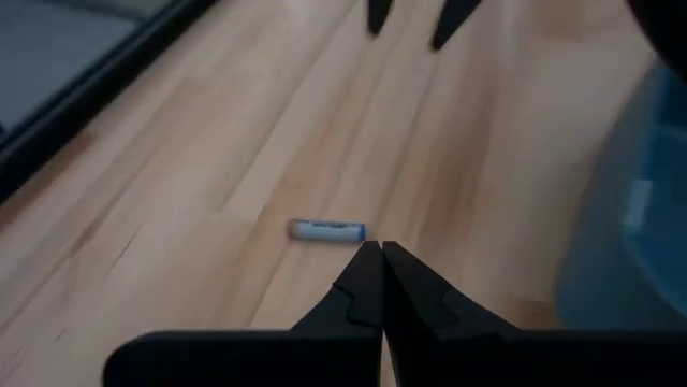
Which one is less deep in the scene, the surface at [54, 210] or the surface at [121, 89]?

The surface at [54, 210].

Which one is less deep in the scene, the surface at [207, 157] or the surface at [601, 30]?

The surface at [207, 157].

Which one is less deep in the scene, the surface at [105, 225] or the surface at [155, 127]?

The surface at [105, 225].

